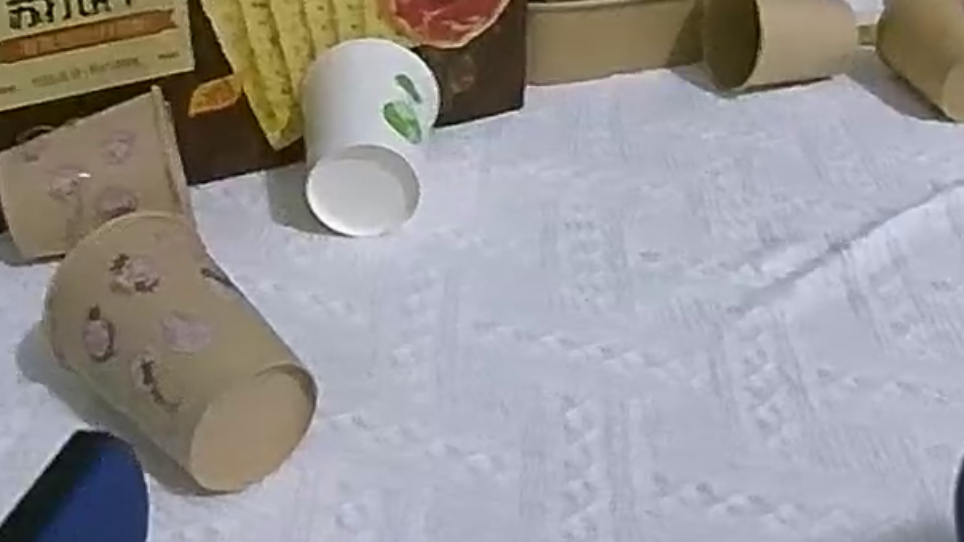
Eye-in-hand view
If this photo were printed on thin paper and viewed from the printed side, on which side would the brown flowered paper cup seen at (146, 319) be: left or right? left
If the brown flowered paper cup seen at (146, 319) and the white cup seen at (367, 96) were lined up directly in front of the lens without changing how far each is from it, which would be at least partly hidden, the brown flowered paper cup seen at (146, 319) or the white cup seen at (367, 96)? the white cup
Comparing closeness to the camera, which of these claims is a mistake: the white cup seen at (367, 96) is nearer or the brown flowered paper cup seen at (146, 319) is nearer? the white cup is nearer
